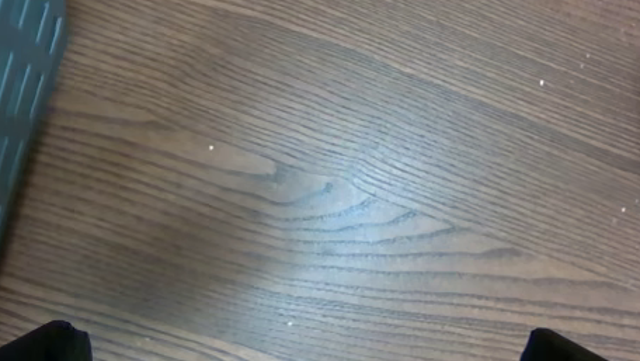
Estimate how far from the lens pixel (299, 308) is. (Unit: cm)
30 cm

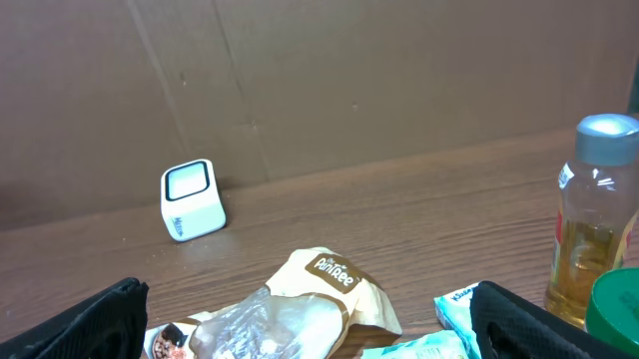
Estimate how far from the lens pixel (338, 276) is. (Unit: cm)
32 cm

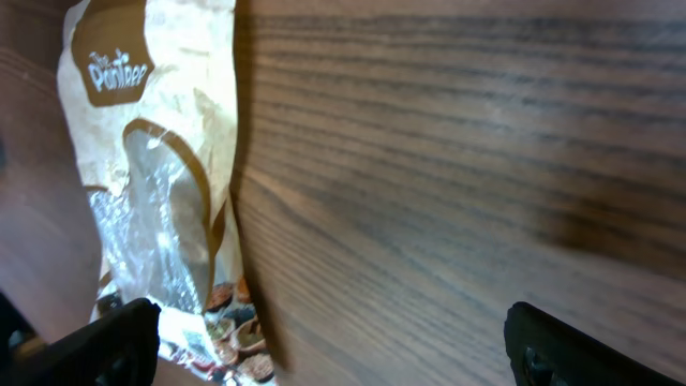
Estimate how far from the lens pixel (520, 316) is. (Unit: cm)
9 cm

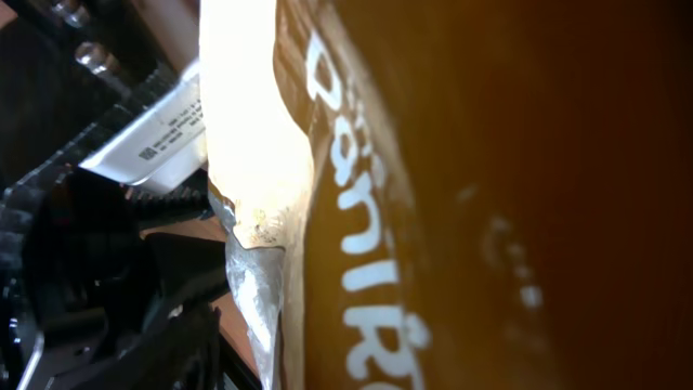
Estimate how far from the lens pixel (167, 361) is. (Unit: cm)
7 cm

